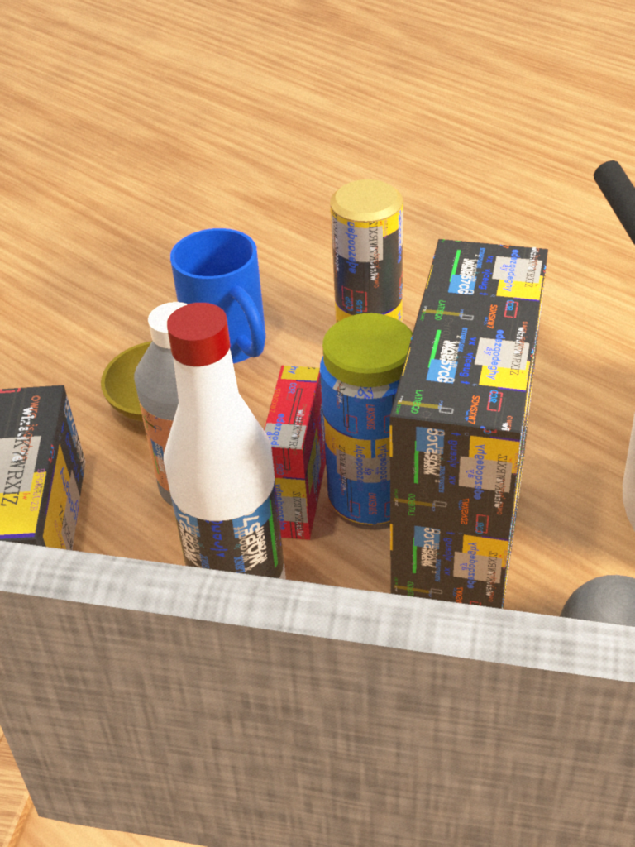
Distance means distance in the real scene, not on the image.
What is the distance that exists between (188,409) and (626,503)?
33.1 cm

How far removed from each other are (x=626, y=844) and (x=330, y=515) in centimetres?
38.5

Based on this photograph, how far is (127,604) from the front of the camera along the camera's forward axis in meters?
0.358

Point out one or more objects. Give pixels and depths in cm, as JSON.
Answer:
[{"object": "bottle", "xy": [218, 456], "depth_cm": 57.8}, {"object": "can", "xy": [367, 249], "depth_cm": 79.6}]

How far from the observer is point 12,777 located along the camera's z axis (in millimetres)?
610

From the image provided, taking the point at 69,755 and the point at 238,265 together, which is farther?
the point at 238,265

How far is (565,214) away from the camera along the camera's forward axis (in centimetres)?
100.3

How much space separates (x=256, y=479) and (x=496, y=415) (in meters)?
0.140

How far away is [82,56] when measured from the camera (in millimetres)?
1289

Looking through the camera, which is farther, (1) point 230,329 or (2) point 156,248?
(2) point 156,248

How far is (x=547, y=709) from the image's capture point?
34.7 centimetres

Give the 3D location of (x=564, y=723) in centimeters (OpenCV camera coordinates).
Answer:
(7.9, 9.6, 35.0)

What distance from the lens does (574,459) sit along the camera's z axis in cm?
78.0

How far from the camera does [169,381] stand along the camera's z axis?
688 mm

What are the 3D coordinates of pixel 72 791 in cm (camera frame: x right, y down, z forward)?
(-10.1, 15.1, 45.1)

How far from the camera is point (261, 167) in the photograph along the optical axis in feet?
3.571

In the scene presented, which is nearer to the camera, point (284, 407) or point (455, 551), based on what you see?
point (455, 551)

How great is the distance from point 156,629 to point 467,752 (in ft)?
0.373
